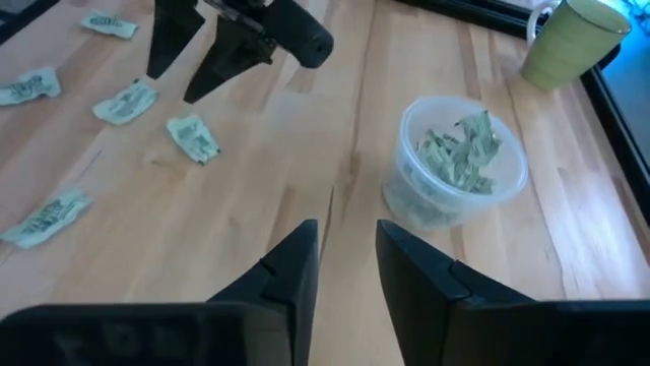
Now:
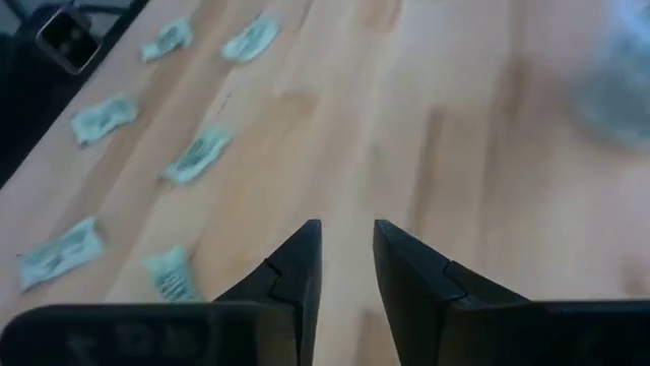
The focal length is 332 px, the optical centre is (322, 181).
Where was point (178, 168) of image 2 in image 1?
[24, 230]
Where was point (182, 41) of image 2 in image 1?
[48, 91]
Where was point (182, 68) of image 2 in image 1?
[43, 121]
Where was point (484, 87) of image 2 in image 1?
[328, 173]
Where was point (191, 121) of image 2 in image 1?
[47, 180]
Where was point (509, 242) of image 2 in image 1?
[332, 302]
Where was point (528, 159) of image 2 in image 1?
[353, 234]
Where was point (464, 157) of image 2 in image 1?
hidden
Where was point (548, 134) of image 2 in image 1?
[369, 215]
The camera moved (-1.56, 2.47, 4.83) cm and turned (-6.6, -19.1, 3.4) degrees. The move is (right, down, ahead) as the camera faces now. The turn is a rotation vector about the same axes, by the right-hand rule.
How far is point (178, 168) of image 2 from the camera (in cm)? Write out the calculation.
Match in image 1: (24, 230)
Lens distortion: small
Corrected for the turn = (24, 230) rotated by (6.6, 19.1, -3.4) degrees = (186, 197)
Shift in y = 197 - 168 = 29 px
Pixels from centre = 197 - 181 = 16 px
Depth = (focal length * move down - pixels from centre * move ahead) / shift = (332 * 2.47 - 16 * 4.83) / 29 = (820.04 - 77.28) / 29 = 742.76 / 29 = 25.6 cm
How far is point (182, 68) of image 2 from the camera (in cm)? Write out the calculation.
Match in image 1: (43, 121)
Lens distortion: small
Corrected for the turn = (43, 121) rotated by (6.6, 19.1, -3.4) degrees = (188, 106)
Shift in y = 106 - 68 = 38 px
Pixels from centre = 106 - 181 = -75 px
Depth = (focal length * move down - pixels from centre * move ahead) / shift = (332 * 2.47 - (-75) * 4.83) / 38 = (820.04 - (-362.25)) / 38 = 1182.29 / 38 = 31.1 cm
